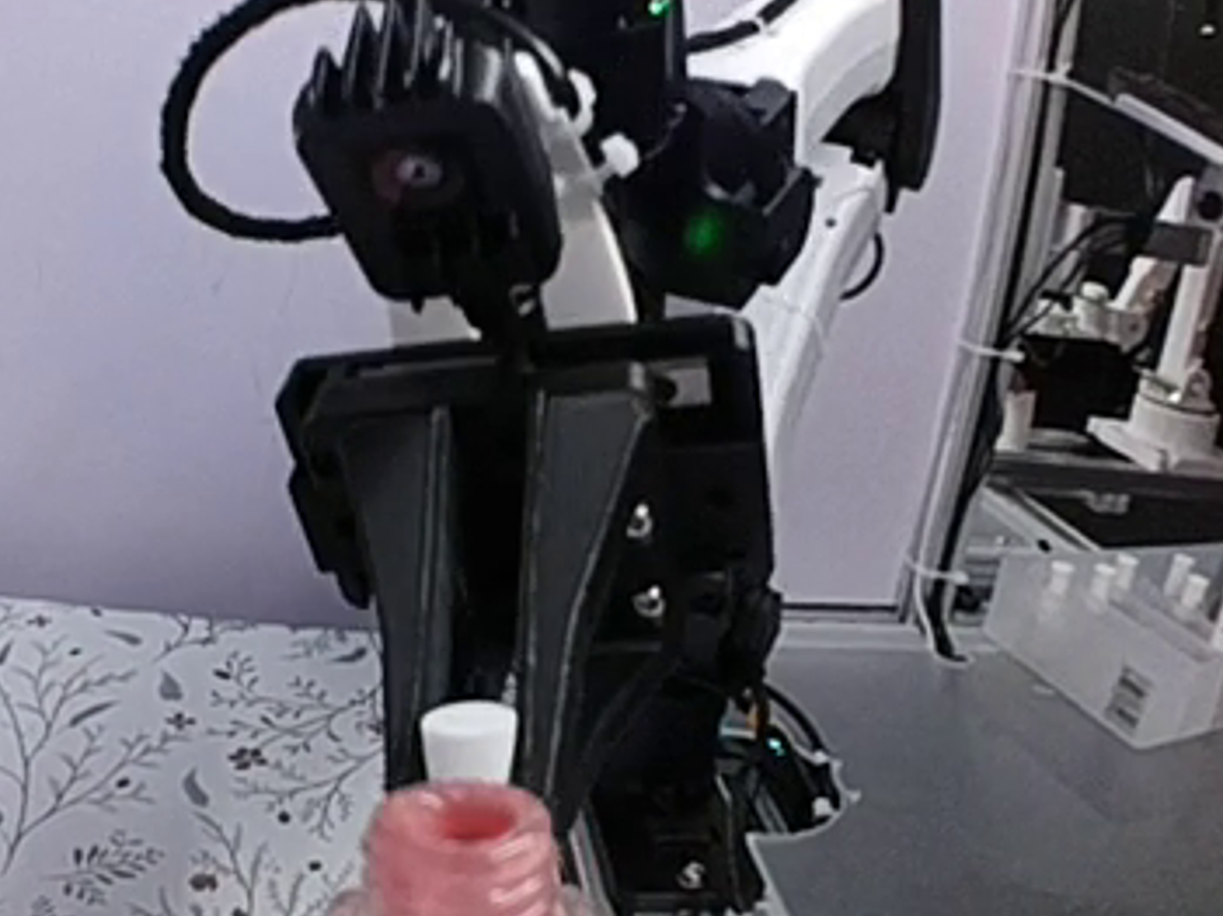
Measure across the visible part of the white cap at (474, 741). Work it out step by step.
Physical span ≈ 1.4 cm
Edges: (423, 741), (513, 741)
Apparent span = 513 - 423 = 90 px
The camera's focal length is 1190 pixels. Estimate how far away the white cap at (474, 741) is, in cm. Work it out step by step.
Depth = focal length × physical span / apparent span = 1190 × 1.4 / 90 = 18.5 cm
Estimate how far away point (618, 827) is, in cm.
51.8
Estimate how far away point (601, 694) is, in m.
0.22
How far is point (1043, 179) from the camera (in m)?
0.69
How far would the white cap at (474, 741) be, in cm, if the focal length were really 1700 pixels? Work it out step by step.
Depth = focal length × physical span / apparent span = 1700 × 1.4 / 90 = 26.4 cm
